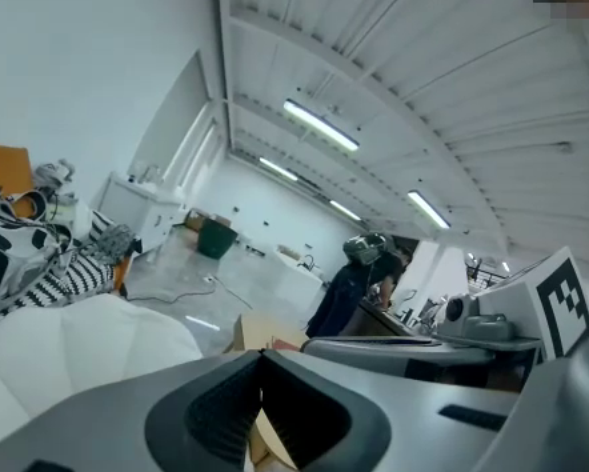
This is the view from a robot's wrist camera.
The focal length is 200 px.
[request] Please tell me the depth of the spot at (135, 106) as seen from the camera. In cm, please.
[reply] Approximately 120.8 centimetres.
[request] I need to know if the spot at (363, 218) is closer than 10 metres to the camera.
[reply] Yes.
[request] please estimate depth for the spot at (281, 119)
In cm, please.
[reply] Approximately 345.0 centimetres.
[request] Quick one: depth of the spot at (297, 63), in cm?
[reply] Approximately 208.4 centimetres.
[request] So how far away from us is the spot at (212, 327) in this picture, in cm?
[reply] Approximately 156.4 centimetres.
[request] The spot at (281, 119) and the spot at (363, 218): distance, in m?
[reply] Approximately 3.111 metres.
